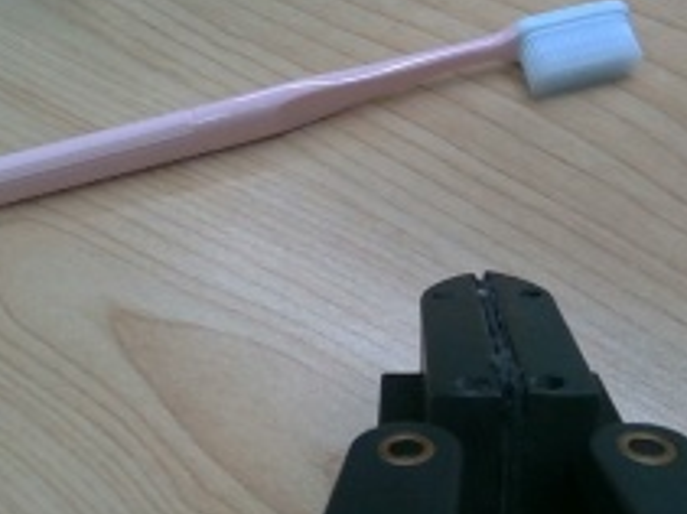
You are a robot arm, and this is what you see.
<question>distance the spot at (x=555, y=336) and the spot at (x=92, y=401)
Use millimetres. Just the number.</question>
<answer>98</answer>
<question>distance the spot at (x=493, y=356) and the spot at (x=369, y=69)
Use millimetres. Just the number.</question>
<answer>103</answer>
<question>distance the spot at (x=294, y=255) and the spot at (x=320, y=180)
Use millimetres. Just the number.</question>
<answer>20</answer>
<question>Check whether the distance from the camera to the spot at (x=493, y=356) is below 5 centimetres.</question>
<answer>no</answer>
